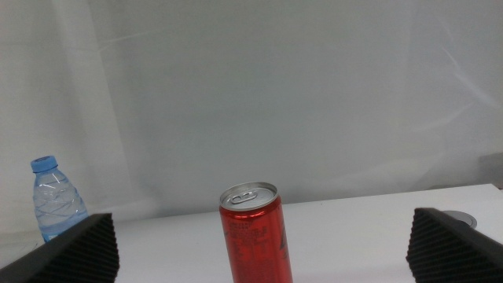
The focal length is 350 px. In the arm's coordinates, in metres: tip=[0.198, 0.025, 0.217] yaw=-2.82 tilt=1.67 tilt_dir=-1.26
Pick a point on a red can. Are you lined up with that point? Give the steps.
Red can: at (255, 231)
Going straight down, the gripper lands: below the image
Gap right in the image ≈ -0.015 m
Gap up in the image ≈ 0.156 m
Image right, in the arm's axes = (cos(yaw), sin(yaw)) = (cos(-2.82), sin(-2.82)) = (-0.949, -0.316)
Image up, in the arm's axes = (-sin(yaw), cos(yaw)) = (0.316, -0.949)
Move = gap right × image right + gap up × image up = -0.015 × (-0.949, -0.316) + 0.156 × (0.316, -0.949) = (0.064, -0.143) m
New position = tip + move = (0.198, 0.025) + (0.064, -0.143) = (0.262, -0.118) m
Distance to move = √(0.064² + (-0.143)²) = 0.157 m
Lined up (within 0.02 m)? 0.157 ≥ 0.02, so no
